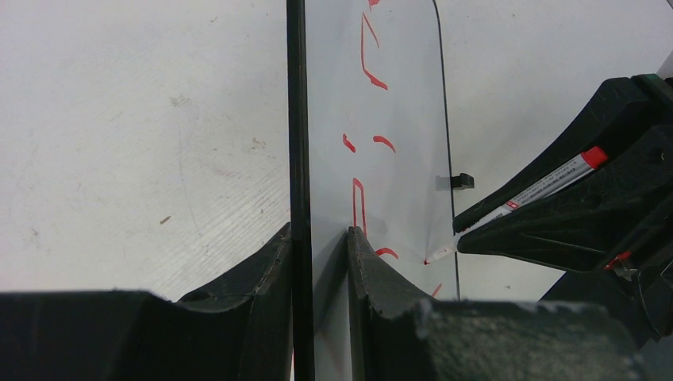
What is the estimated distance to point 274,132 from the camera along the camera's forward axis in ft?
1.239

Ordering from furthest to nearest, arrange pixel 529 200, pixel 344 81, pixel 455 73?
pixel 455 73 → pixel 529 200 → pixel 344 81

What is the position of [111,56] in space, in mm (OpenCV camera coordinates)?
(-237, -147, 361)

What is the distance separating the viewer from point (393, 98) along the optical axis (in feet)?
0.751

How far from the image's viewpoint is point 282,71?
38.5 centimetres

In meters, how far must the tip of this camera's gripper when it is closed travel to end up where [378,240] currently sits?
0.045

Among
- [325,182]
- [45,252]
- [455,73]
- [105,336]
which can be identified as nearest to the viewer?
[105,336]

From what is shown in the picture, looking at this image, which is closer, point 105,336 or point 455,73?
point 105,336

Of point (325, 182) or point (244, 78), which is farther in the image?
point (244, 78)

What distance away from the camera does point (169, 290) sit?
1.139ft

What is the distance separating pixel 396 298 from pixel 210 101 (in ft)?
1.160

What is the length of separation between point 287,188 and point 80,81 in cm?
24.3

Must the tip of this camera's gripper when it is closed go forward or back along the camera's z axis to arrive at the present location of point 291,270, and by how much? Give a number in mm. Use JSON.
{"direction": "back", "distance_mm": 29}

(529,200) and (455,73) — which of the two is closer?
(529,200)

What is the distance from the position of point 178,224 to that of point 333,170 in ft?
0.875

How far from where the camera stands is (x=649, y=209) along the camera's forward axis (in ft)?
0.538

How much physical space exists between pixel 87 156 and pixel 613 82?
0.433m

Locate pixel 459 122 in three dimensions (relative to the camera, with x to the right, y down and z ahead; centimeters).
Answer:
(15.1, -8.7, 41.2)

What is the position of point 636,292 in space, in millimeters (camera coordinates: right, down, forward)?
(371, 120, 417)

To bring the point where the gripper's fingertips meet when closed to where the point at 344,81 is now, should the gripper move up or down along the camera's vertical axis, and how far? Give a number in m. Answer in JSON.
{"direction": "up", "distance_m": 0.070}

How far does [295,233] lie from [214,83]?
30.7 cm

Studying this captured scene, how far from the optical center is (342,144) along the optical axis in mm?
156

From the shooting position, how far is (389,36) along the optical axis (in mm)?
233

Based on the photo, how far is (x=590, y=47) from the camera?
450 millimetres

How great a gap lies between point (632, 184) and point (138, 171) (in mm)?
395

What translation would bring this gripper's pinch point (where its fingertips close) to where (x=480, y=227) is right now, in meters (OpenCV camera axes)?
(0.099, 0.004, 0.072)

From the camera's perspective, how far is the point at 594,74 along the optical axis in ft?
1.466
